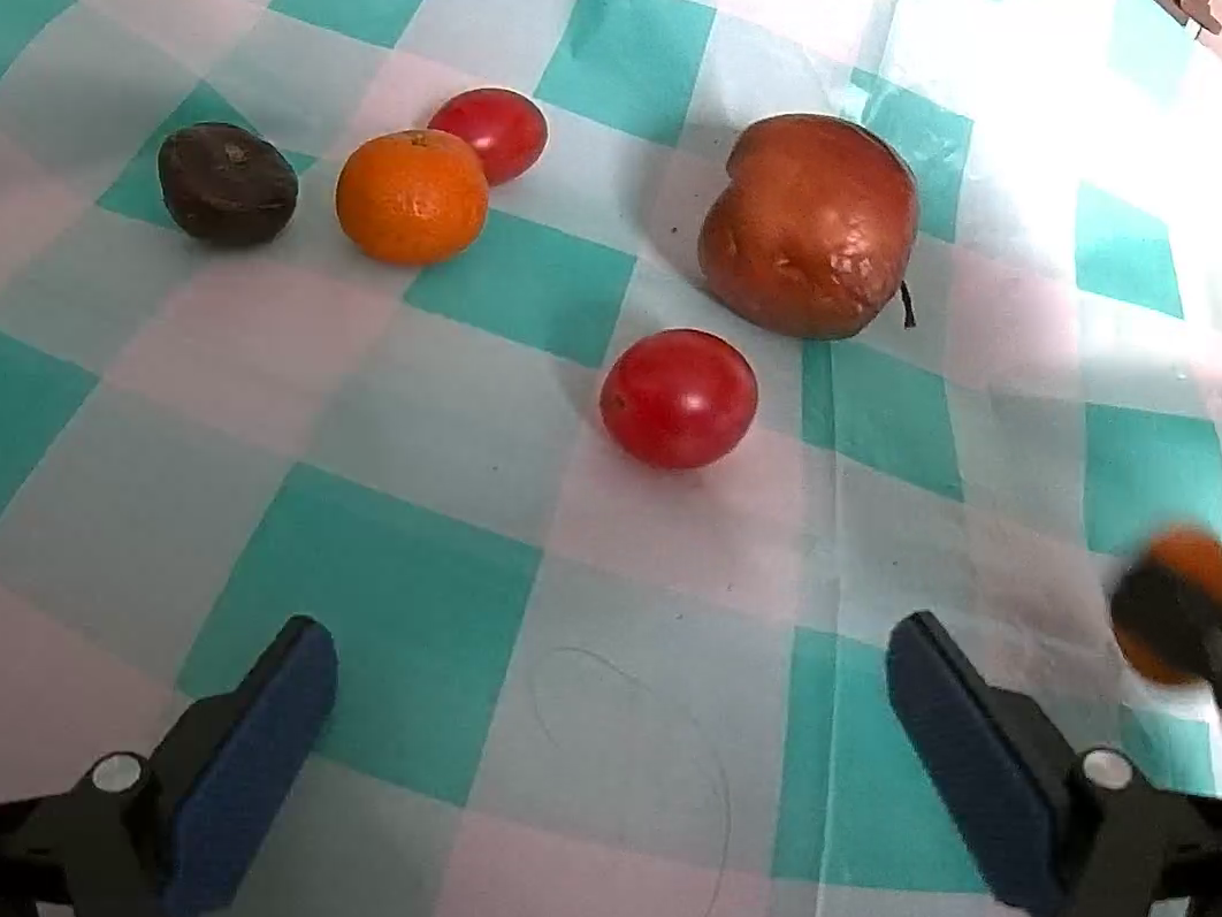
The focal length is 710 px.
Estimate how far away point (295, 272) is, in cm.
17.4
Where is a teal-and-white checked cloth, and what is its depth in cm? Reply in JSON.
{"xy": [387, 571], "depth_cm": 13.0}
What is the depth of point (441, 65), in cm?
23.1
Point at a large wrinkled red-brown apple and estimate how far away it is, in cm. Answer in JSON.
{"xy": [807, 226], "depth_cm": 18.1}
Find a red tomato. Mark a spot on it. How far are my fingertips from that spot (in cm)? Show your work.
Where the fingertips would meet: at (613, 620), depth ≈ 13.1 cm
Red tomato: at (677, 398), depth ≈ 14.7 cm
Ahead = object depth - fingertip depth = 14.7 - 13.1 = 1.6 cm
Right of the fingertips ≈ 1.3 cm
Down from the fingertips ≈ -4.2 cm
Distance = √(ahead² + right² + down²) = √(1.6² + 1.3² + (-4.2)²) = 4.7 cm
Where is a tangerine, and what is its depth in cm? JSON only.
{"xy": [412, 196], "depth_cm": 16.8}
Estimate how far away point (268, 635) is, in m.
0.115
